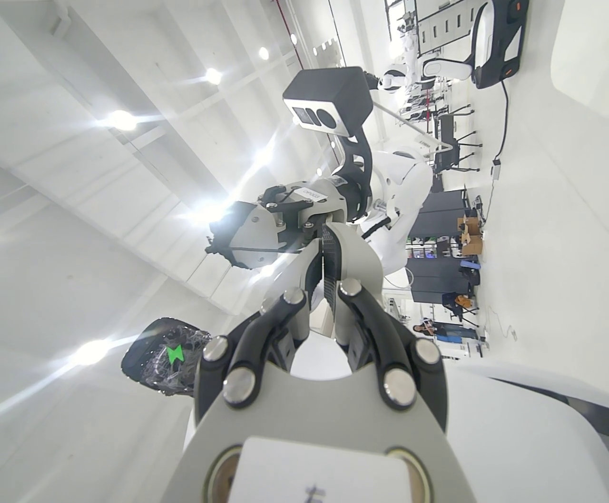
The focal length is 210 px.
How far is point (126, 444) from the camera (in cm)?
350.1
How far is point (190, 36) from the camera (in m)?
4.399
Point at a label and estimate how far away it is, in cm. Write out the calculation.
Pixel: (273, 470)
Opposite edges: (237, 469), (407, 469)
Size in the image = 407 − 237 = 170 px
Physical size ≈ 3.8 cm
Depth = focal length × physical size / size in the image = 210 × 3.8 / 170 = 4.7 cm
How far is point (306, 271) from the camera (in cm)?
9.9
